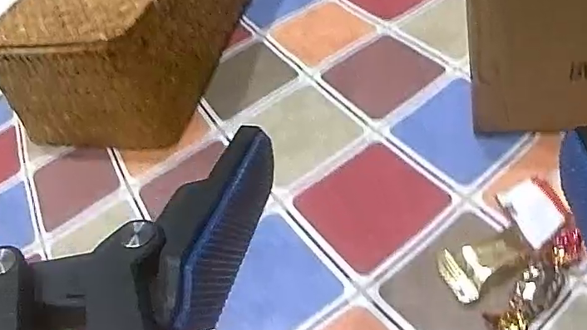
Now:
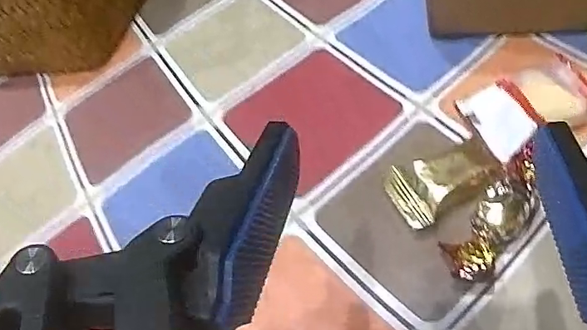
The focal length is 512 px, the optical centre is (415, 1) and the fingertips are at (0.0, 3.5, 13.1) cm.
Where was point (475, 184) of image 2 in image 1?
[513, 266]
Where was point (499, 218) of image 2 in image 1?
[532, 294]
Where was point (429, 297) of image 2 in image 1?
out of view
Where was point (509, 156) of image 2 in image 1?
[541, 243]
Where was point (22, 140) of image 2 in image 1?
[97, 211]
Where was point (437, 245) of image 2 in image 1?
[481, 315]
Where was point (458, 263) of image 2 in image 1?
[498, 329]
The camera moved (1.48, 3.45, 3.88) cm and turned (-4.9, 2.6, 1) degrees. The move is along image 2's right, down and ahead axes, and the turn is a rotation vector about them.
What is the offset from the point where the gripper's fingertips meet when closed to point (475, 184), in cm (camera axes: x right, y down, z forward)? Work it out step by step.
Same point in image 1: (513, 266)
Lens distortion: too large to triangulate
Estimated depth: about 18.8 cm
Right of the camera: about 2.3 cm
Down from the camera: about 7.0 cm
Offset = (right, down, depth) - fingertips = (2.3, 7.0, 18.8) - (0.0, 3.5, 13.1) = (2.3, 3.5, 5.7) cm
Between the fingers? no
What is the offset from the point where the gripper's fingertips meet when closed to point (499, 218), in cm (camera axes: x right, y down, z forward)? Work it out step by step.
Same point in image 1: (532, 294)
Lens distortion: too large to triangulate
Estimated depth: about 16.7 cm
Right of the camera: about 3.0 cm
Down from the camera: about 7.6 cm
Offset = (right, down, depth) - fingertips = (3.0, 7.6, 16.7) - (0.0, 3.5, 13.1) = (3.0, 4.1, 3.6) cm
Between the fingers? no
